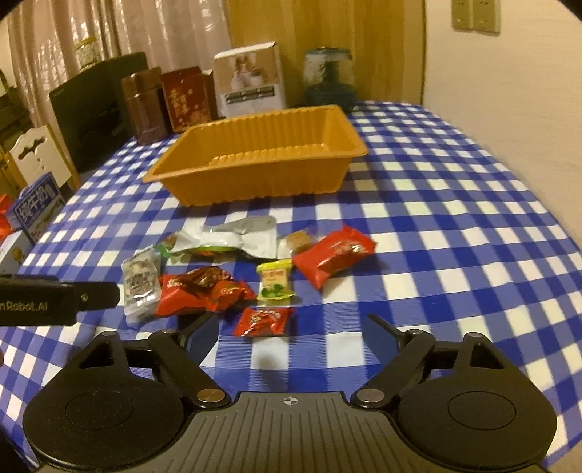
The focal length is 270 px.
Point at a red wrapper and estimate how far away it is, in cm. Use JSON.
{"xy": [344, 247], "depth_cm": 22.4}
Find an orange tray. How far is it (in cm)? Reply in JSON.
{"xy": [291, 165], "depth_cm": 29.6}
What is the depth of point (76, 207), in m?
0.40
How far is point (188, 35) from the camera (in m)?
1.09
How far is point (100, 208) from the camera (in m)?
0.39
